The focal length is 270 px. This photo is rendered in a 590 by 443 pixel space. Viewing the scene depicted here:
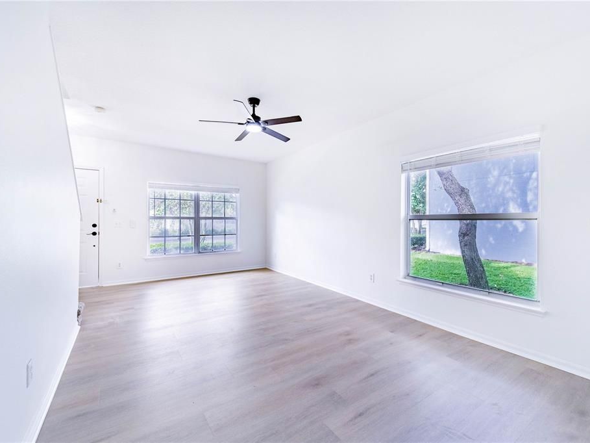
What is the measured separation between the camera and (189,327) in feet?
9.62

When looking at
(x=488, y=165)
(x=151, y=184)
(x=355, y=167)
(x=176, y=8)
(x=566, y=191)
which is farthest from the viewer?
(x=151, y=184)

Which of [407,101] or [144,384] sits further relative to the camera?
[407,101]

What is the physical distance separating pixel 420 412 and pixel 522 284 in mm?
1650

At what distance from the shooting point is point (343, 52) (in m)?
2.26

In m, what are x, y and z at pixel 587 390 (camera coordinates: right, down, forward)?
(2.04, 1.18, 1.87)

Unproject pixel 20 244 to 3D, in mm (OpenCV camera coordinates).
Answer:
(-1316, 110, 1292)

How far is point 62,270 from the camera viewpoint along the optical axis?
7.15ft

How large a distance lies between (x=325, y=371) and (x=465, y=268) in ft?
6.24

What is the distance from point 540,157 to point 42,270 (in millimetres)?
3769

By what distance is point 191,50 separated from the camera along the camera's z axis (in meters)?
2.23

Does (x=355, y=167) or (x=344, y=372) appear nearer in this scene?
(x=344, y=372)

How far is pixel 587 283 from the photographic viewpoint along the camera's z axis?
80.3 inches

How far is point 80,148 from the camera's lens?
4552 millimetres

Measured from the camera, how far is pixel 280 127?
4047 millimetres

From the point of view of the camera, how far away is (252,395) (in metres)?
1.82

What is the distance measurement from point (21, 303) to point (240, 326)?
1.95 m

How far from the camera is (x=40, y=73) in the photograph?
5.18 feet

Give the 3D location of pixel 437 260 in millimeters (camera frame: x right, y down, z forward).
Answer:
(1663, 451, 3142)

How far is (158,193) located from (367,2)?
4.79m

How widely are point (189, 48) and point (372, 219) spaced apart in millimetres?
2833

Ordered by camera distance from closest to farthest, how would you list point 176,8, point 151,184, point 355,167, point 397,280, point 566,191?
point 176,8 → point 566,191 → point 397,280 → point 355,167 → point 151,184

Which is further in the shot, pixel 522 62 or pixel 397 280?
pixel 397 280
